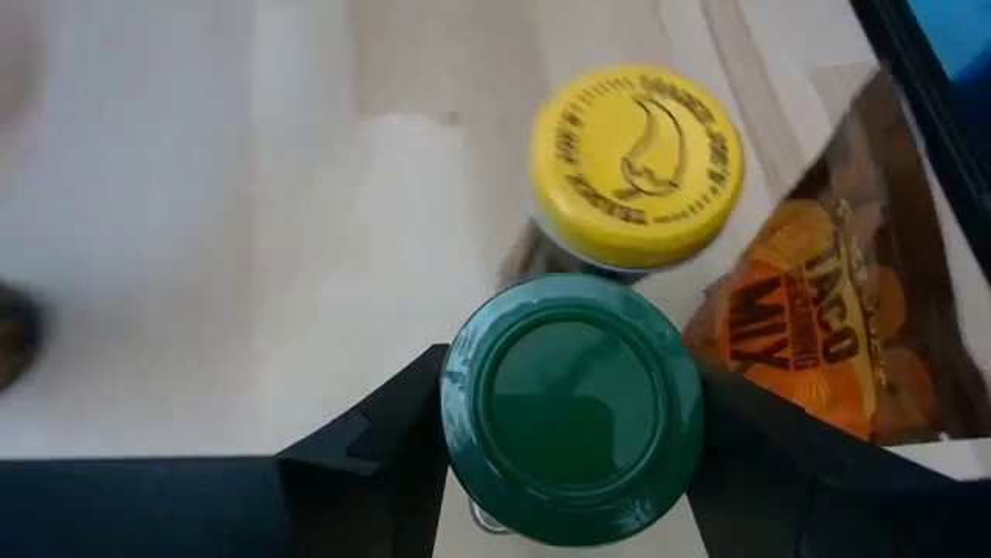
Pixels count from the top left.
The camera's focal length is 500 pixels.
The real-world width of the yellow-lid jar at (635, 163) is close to 47 millimetres.
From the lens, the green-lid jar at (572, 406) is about 80 millimetres away.
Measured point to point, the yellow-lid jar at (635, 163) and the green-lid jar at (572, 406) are 58 millimetres apart.
